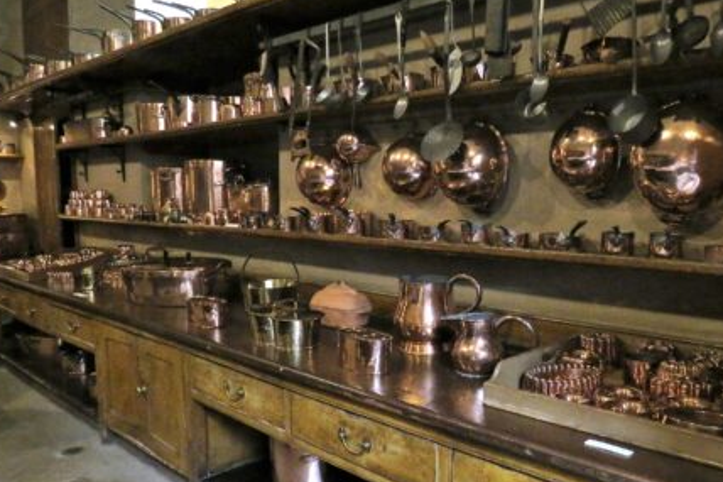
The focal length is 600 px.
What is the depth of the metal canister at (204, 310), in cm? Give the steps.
Endpoints: (187, 312), (227, 312)
True size ≈ 14.6 cm
Size in the image = 227 - 187 = 40 px
Depth = focal length · true size / size in the image = 600 · 14.6 / 40 = 219.0 cm
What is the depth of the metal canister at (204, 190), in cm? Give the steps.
Endpoints: (202, 159), (202, 215)
True size ≈ 27.7 cm
Size in the image = 215 - 159 = 56 px
Depth = focal length · true size / size in the image = 600 · 27.7 / 56 = 296.8 cm
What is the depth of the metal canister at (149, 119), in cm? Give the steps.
Endpoints: (135, 117), (166, 117)
True size ≈ 16.1 cm
Size in the image = 166 - 135 = 31 px
Depth = focal length · true size / size in the image = 600 · 16.1 / 31 = 311.6 cm
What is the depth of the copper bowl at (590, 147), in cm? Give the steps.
Endpoints: (589, 108), (589, 199)
True size ≈ 24.9 cm
Size in the image = 199 - 108 = 91 px
Depth = focal length · true size / size in the image = 600 · 24.9 / 91 = 164.2 cm
